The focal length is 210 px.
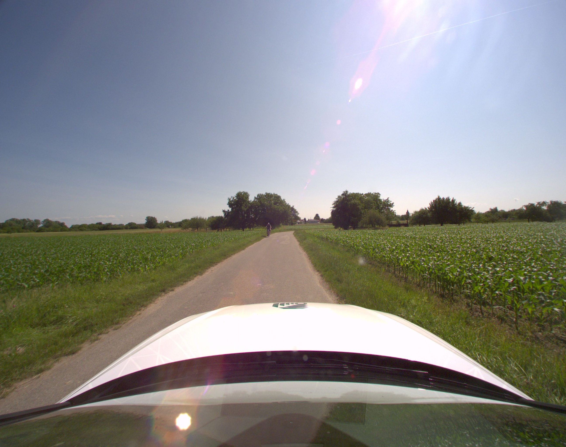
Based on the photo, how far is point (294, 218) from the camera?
242 feet

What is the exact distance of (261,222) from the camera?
66.1 meters

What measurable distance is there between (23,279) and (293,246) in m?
12.0

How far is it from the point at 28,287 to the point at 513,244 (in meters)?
24.8

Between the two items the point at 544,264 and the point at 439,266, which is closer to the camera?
the point at 439,266

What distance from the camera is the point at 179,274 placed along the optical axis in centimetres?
662

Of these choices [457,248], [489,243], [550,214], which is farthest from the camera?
[550,214]

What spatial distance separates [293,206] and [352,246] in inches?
2364

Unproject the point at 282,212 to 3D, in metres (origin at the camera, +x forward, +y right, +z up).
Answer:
(64.55, -1.54, 2.85)

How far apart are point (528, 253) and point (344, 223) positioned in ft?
137

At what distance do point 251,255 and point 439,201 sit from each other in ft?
235

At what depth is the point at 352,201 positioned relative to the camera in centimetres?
5489

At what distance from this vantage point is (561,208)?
63621 millimetres

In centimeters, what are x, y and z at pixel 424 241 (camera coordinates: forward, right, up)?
(1535, 994, -139)

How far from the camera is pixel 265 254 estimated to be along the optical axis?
10971 mm

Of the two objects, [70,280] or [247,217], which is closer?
[70,280]

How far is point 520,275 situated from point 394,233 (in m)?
25.0

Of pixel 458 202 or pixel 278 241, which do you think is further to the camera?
pixel 458 202

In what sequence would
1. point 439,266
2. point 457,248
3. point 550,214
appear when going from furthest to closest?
point 550,214 > point 457,248 > point 439,266

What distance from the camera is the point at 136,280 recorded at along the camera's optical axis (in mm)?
6000

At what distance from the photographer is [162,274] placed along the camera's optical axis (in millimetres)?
6734

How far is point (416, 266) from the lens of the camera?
247 inches

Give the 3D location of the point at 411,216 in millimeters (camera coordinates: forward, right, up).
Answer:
(72992, 43042, 1936)
